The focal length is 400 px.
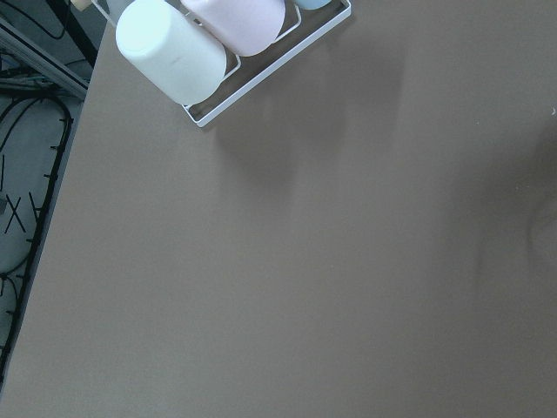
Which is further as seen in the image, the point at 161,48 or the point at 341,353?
the point at 341,353

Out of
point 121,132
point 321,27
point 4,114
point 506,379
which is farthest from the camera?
point 4,114

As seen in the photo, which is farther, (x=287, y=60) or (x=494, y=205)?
(x=287, y=60)

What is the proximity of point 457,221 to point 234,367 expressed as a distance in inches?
11.05

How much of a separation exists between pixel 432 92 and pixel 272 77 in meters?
0.184

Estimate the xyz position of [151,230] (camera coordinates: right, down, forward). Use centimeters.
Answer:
(-15.1, 2.2, 48.0)

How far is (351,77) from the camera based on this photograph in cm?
46.6

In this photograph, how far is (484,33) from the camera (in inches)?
17.55

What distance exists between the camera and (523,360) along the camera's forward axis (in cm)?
38.5

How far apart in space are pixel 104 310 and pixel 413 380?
350mm

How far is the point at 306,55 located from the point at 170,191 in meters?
0.230

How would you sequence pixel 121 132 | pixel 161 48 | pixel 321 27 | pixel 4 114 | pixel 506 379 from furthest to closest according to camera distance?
pixel 4 114, pixel 121 132, pixel 321 27, pixel 506 379, pixel 161 48

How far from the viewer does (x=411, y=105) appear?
447 mm

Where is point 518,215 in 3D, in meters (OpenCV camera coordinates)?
(0.241, 0.004, 0.408)

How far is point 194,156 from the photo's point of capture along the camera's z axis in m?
0.487

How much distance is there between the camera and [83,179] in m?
0.509

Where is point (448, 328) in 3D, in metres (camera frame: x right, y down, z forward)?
(0.169, 0.117, 0.402)

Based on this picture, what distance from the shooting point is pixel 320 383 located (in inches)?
16.36

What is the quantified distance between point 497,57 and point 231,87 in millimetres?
299

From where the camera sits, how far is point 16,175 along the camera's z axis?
55.14 inches

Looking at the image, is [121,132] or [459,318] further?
[121,132]

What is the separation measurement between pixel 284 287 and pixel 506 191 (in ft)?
0.825

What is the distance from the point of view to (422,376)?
15.71 inches
